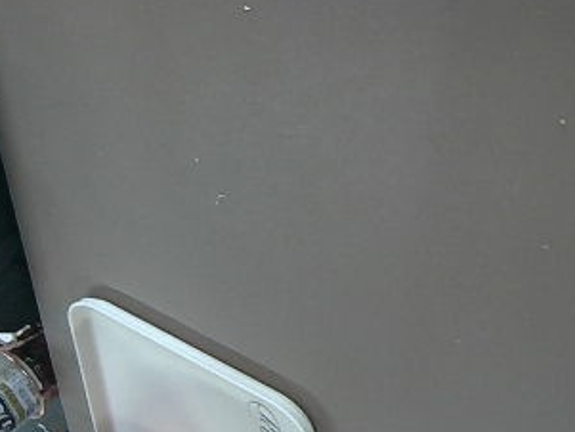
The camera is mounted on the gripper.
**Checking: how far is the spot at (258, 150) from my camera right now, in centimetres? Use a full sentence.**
In this image, the depth of the spot at (258, 150) is roughly 48.5 centimetres.

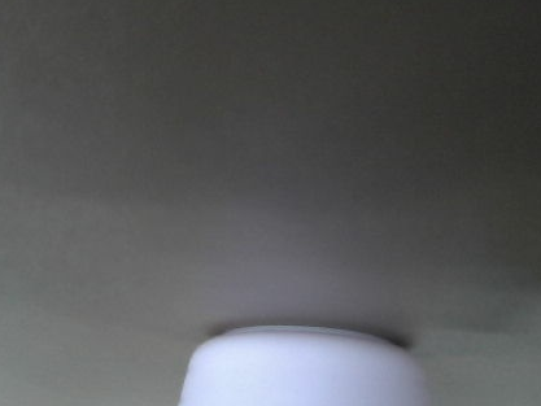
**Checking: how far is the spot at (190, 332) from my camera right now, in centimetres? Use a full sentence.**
In this image, the depth of the spot at (190, 332) is roughly 15.3 centimetres.

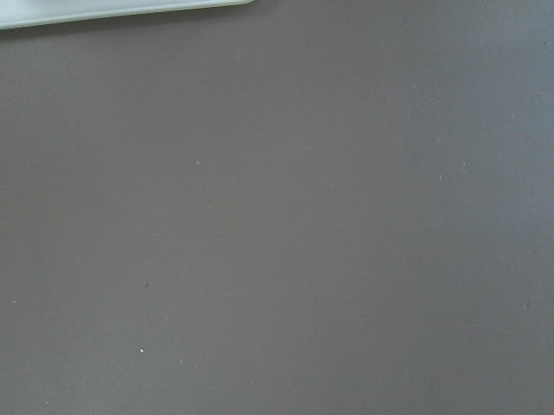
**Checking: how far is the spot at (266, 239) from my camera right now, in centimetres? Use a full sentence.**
In this image, the depth of the spot at (266, 239) is roughly 36.9 centimetres.

